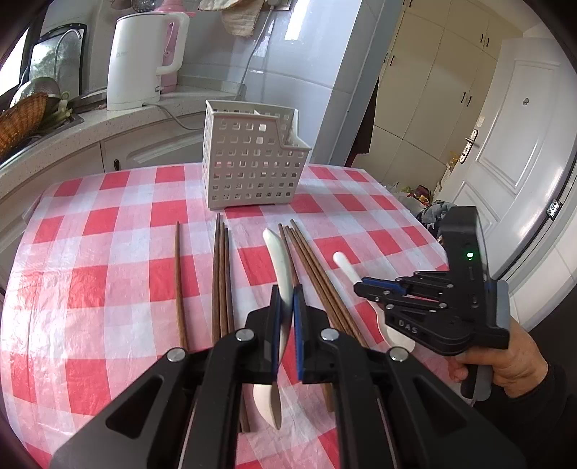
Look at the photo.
What's the distance between the smooth cream spoon near (279, 249) and the perforated white plastic basket near (252, 158)? Give it in cm. 20.3 centimeters
Tell me the distance from the viewpoint to the smooth cream spoon near (279, 249). Give it in cm. 12.1 centimeters
How far away from the viewer does the perforated white plastic basket near (252, 158) sit? Give it in cm. 28.5 centimeters
Check whether pixel (316, 373) lies at a greater depth than pixel (201, 108). Answer yes or no. no
Which one is farther, camera-wise: pixel (290, 372) or pixel (450, 177)? pixel (450, 177)
Which is further off, pixel (312, 253) or pixel (258, 364)? pixel (312, 253)
What depth does the camera see pixel (127, 90) at? Give it in cm. 32.6 centimeters
